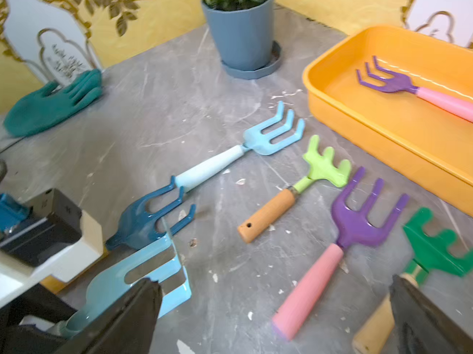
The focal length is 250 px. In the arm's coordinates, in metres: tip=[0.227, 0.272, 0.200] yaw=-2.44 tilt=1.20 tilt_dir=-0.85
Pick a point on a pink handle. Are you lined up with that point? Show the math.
Pink handle: pixel (292, 313)
Going straight down, the gripper lands at: (276, 348)
Error right in the image ≈ 0.016 m
Error up in the image ≈ 0.024 m
Image right, in the arm's axes = (cos(yaw), sin(yaw)) = (cos(-2.44), sin(-2.44)) = (-0.764, -0.645)
Image up, in the arm's axes = (-sin(yaw), cos(yaw)) = (0.645, -0.764)
Move = error right · image right + error up · image up = 0.016 · (-0.764, -0.645) + 0.024 · (0.645, -0.764) = (0.003, -0.029) m
Target = tip + move = (0.227, 0.272) + (0.003, -0.029) = (0.230, 0.243) m
Length of the move = √(0.003² + (-0.029)²) = 0.029 m
Lined up (within 0.02 m)? 0.029 ≥ 0.02, so no
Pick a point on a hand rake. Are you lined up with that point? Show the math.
Hand rake: pixel (433, 257)
Going straight down, the gripper lands at: (276, 348)
Error right in the image ≈ 0.177 m
Error up in the image ≈ 0.076 m
Image right, in the arm's axes = (cos(yaw), sin(yaw)) = (cos(-2.44), sin(-2.44)) = (-0.764, -0.645)
Image up, in the arm's axes = (-sin(yaw), cos(yaw)) = (0.645, -0.764)
Move = error right · image right + error up · image up = 0.177 · (-0.764, -0.645) + 0.076 · (0.645, -0.764) = (-0.086, -0.172) m
Target = tip + move = (0.227, 0.272) + (-0.086, -0.172) = (0.141, 0.100) m
Length of the move = √((-0.086)² + (-0.172)²) = 0.192 m
Lined up (within 0.02 m)? 0.192 ≥ 0.02, so no
